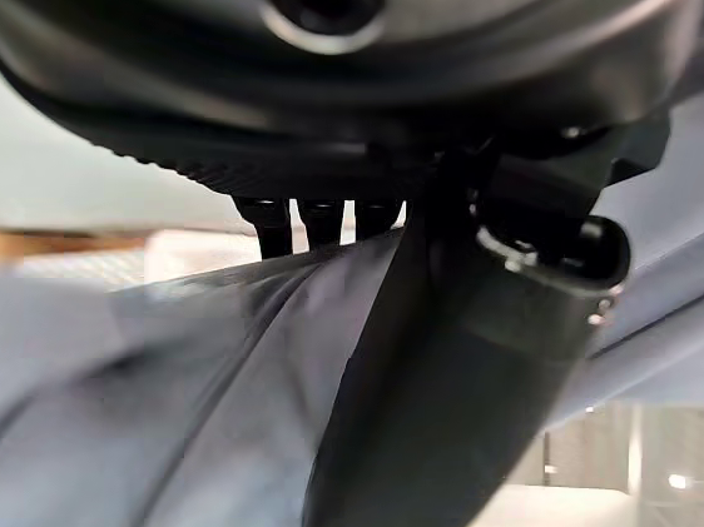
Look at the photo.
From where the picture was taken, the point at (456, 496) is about 0.085 metres away.
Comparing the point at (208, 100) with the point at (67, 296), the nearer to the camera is the point at (208, 100).
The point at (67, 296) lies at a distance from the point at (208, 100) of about 0.123 metres.
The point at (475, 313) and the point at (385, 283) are 0.023 metres apart.
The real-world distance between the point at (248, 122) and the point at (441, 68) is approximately 0.031 metres.
